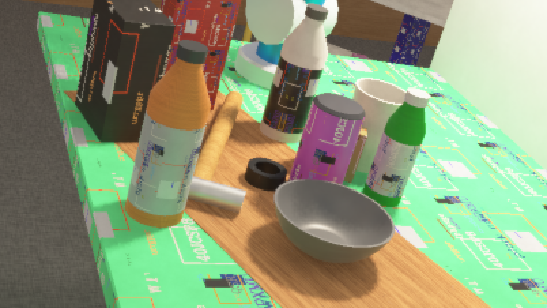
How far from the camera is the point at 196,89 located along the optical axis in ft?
2.823

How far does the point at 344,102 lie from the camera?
40.78 inches

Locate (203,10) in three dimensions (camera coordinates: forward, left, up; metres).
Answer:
(1.129, 0.091, 0.187)

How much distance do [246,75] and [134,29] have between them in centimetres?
38.0

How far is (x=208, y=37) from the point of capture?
115.3cm

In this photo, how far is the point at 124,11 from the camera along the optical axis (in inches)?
39.65

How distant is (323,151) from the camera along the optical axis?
1.023 m

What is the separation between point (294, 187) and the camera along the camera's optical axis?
98.8 cm

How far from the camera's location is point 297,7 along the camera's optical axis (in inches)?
50.65

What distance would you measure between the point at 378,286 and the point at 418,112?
0.243 m

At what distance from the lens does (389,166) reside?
1.072m

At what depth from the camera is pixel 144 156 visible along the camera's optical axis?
88.6 centimetres

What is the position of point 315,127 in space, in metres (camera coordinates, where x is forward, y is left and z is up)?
(1.020, -0.049, 0.032)

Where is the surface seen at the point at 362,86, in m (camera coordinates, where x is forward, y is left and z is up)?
(1.172, -0.122, 0.092)
